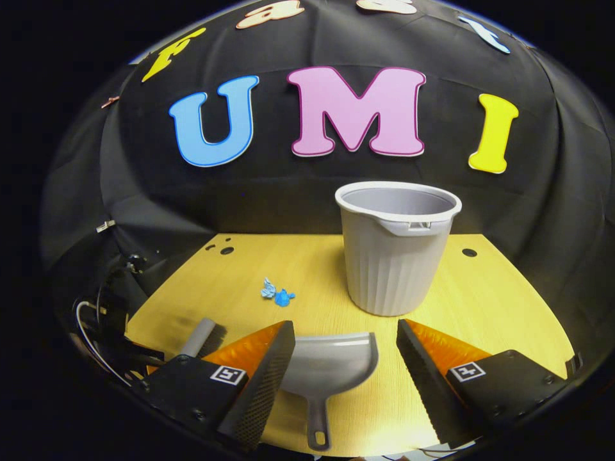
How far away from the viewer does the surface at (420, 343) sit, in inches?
3.6 inches
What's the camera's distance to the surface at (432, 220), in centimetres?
23.0 centimetres
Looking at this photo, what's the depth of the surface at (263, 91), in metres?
0.441 metres
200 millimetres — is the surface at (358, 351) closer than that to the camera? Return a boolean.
false
